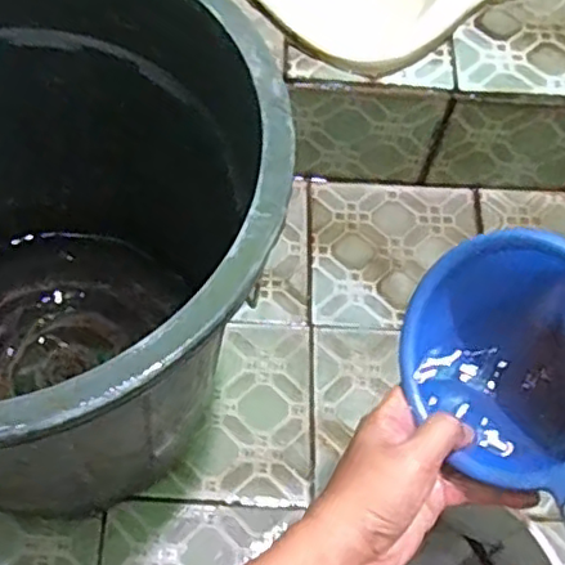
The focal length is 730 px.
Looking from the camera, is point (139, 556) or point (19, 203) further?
point (19, 203)

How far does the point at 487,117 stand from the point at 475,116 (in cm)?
1.2

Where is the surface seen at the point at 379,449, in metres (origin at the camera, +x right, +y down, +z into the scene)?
(0.057, 0.101, 0.431)

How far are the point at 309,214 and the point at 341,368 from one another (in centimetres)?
20.2

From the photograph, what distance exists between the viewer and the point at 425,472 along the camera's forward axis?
16.26 inches

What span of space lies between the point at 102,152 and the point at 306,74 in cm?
22.8

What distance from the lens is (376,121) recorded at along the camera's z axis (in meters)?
0.82

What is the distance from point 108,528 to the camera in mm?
655

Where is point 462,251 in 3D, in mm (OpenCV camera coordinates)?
(106, -16, 453)

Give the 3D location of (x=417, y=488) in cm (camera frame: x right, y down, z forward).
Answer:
(7.6, 11.8, 41.0)

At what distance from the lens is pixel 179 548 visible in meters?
0.66

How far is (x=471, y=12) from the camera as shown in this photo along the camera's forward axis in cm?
87.2

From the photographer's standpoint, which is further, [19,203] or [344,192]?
[344,192]

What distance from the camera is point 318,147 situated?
84.8 centimetres

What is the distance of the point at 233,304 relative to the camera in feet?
1.25

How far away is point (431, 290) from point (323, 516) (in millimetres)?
157

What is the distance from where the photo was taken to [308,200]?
0.89 m

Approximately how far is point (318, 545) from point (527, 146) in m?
0.61

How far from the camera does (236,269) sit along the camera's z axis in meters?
0.39

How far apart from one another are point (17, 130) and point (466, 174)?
51.3 cm

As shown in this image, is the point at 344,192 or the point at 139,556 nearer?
the point at 139,556

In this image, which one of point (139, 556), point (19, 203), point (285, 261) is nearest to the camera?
point (139, 556)

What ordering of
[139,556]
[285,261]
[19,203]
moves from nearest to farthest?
[139,556], [19,203], [285,261]
